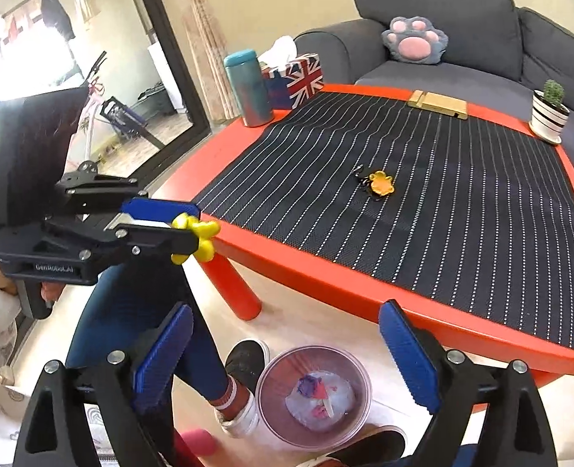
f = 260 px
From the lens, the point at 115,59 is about 70 inches away.
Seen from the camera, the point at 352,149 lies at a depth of 14 inches.
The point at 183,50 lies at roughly 47 inches from the camera.
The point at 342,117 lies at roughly 17 inches from the camera.
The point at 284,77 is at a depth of 18 inches.
